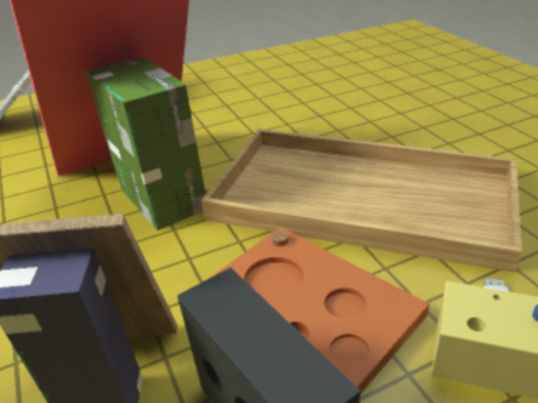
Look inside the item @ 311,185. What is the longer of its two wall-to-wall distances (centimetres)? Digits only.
26.8

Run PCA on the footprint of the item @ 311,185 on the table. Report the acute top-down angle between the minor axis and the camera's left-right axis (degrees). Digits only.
67

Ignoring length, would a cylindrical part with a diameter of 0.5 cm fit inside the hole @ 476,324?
yep

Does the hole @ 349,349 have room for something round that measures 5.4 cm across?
nope

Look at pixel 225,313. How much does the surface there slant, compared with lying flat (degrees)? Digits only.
0

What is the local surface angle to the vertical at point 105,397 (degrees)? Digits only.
0

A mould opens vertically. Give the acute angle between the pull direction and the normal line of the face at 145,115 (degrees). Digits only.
90

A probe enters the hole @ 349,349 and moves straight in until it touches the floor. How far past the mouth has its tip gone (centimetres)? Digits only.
0.4

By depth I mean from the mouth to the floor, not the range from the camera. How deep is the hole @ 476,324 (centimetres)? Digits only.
0.8

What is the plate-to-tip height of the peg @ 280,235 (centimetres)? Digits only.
0.6

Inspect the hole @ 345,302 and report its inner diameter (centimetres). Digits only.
3.1

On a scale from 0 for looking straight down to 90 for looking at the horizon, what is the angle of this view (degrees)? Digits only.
55

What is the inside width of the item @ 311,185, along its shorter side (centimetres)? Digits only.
13.7

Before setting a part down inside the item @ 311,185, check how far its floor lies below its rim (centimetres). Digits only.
1.7

